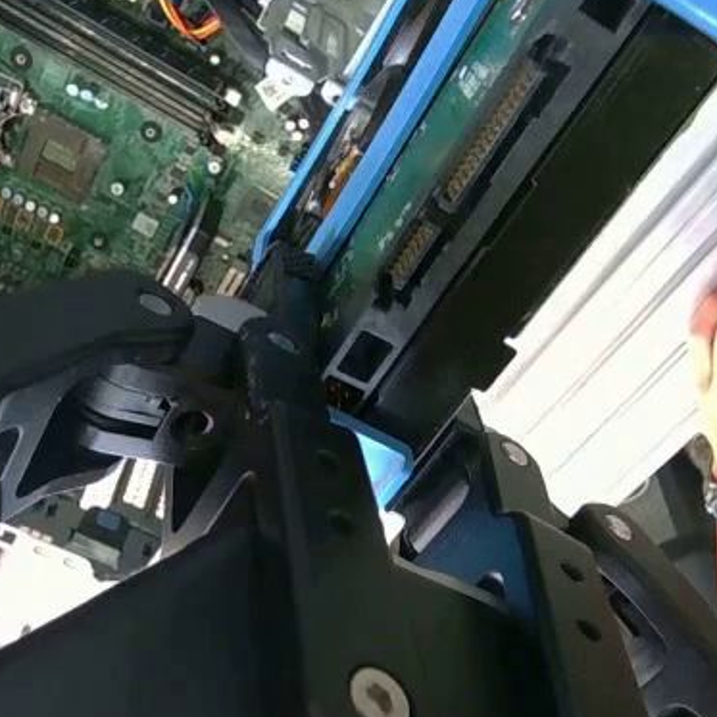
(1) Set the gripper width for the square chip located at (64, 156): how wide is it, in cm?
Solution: 4.0
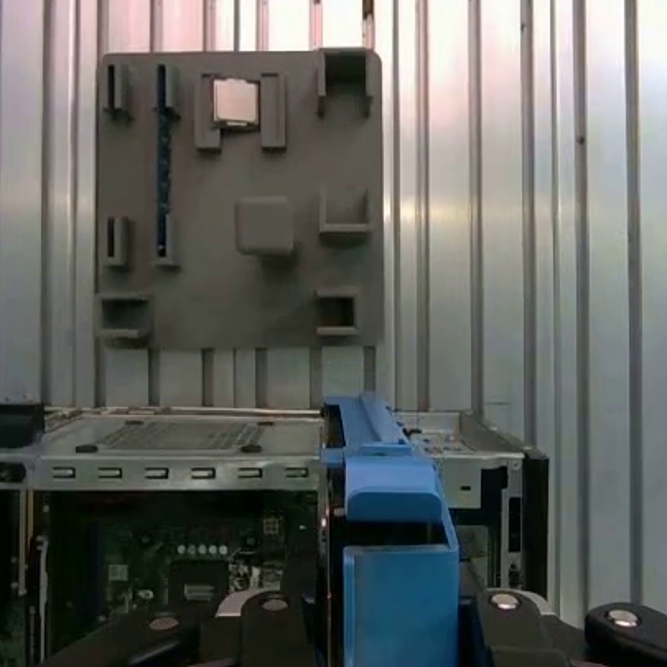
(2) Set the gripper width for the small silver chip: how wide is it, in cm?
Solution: 3.2
